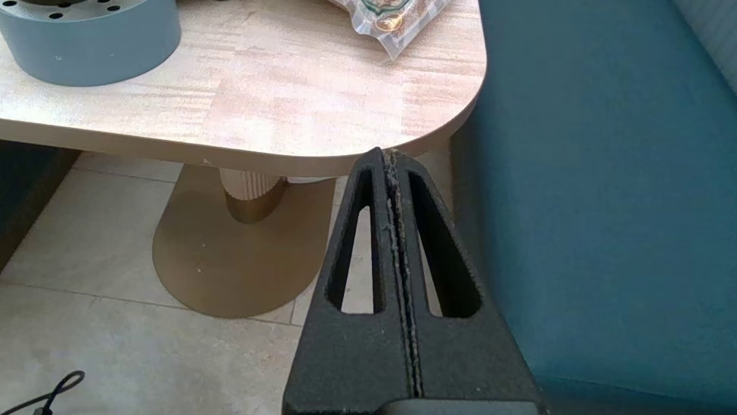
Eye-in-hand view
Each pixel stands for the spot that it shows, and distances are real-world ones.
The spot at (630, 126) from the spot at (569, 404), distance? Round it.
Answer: Taking depth into account, the spot at (630, 126) and the spot at (569, 404) are 49 centimetres apart.
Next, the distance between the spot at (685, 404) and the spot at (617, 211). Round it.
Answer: A string stretched from the spot at (685, 404) to the spot at (617, 211) would measure 26 centimetres.
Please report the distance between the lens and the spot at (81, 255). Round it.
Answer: The spot at (81, 255) sits 103 centimetres from the camera.
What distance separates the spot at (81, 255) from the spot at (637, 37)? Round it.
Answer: Going straight from the spot at (81, 255) to the spot at (637, 37) covers 128 centimetres.
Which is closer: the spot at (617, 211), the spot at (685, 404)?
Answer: The spot at (617, 211) and the spot at (685, 404) differ in depth, and the closer of them is the spot at (685, 404).
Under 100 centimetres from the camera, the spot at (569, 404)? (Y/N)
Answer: Y
